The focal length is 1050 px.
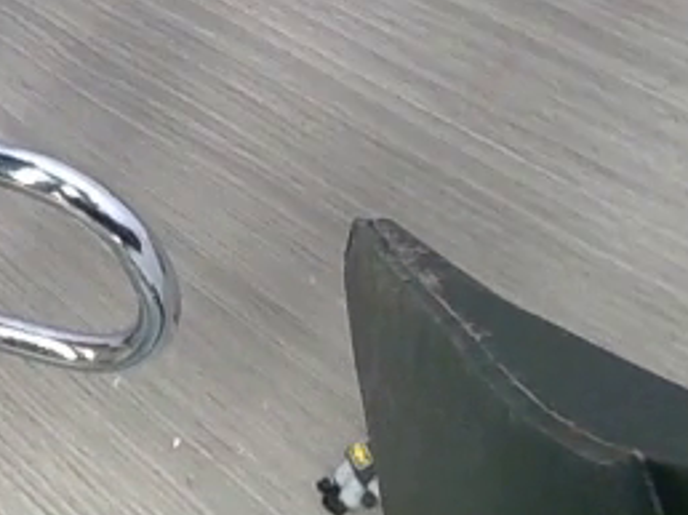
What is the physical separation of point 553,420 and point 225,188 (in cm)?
34.3

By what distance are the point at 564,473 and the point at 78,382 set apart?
35.1cm

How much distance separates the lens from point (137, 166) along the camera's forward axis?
1.414ft

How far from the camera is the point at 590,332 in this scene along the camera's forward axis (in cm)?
37.4

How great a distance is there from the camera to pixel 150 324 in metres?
0.190

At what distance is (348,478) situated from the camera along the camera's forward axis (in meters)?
0.363

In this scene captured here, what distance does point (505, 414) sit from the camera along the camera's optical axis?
0.290ft

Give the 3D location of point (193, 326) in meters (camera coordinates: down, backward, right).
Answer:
(0.027, -0.404, -0.058)

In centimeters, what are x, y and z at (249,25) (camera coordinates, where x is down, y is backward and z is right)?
(-9.9, -44.0, -4.0)

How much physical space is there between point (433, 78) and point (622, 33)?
0.071m

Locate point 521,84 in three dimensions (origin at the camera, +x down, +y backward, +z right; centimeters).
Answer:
(-6.6, -40.7, 6.6)

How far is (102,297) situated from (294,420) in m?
0.093

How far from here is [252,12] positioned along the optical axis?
0.442 metres

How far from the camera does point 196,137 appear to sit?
0.429m

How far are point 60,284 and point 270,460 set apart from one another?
0.374ft

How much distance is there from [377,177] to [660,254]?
101mm

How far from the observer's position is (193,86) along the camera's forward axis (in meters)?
0.437

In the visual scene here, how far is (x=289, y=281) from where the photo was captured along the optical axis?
0.401 metres
